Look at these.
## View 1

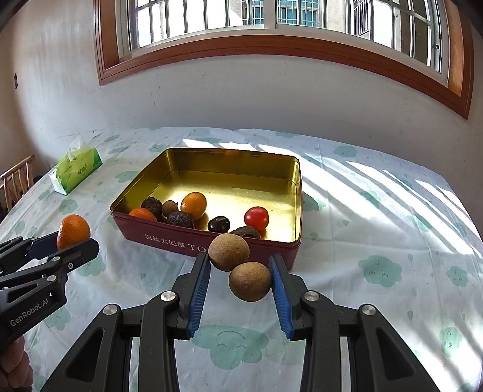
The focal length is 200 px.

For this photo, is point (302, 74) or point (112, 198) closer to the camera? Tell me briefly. point (112, 198)
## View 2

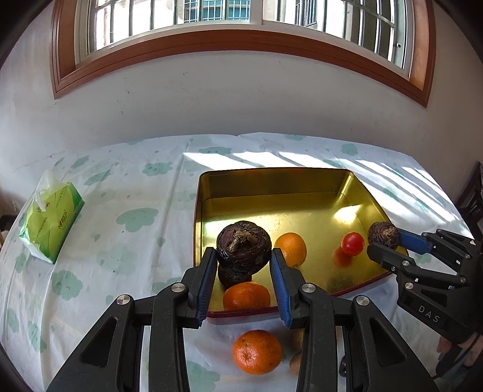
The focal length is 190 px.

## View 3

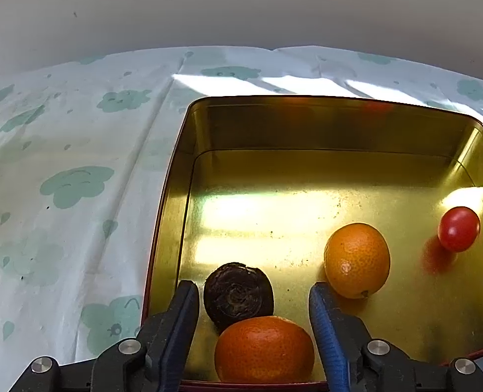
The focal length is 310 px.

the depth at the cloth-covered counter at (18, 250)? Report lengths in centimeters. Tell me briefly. Around 17.7 centimeters.
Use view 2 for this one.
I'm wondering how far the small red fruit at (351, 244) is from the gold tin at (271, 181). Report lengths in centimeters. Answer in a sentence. It's about 14.0 centimeters.
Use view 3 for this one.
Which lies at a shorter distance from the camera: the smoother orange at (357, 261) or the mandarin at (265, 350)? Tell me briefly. Closer: the mandarin
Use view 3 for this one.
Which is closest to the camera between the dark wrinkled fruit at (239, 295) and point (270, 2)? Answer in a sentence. The dark wrinkled fruit at (239, 295) is closer.
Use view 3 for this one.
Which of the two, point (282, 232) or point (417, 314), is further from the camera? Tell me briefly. Farther: point (282, 232)
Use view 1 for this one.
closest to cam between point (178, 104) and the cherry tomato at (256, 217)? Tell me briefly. Going with the cherry tomato at (256, 217).
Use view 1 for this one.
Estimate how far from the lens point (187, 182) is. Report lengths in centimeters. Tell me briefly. Maybe 33.6 centimeters.
